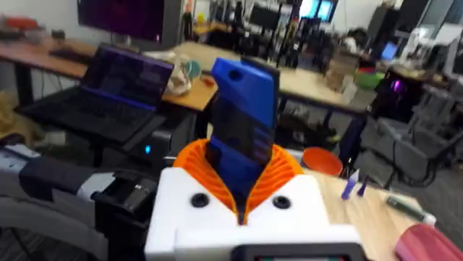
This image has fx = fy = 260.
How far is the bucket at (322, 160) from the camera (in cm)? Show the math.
Actual size ≈ 15.1 cm
Edge pixels: (302, 154), (342, 167)
Size in the image = √((342 − 302)² + (167 − 154)²) = 42 px
Distance from the camera = focal length × actual size / size in the image = 260 × 15.1 / 42 = 93.5 cm
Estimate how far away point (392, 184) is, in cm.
216.6
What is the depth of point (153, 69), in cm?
95.2
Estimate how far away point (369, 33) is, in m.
4.411
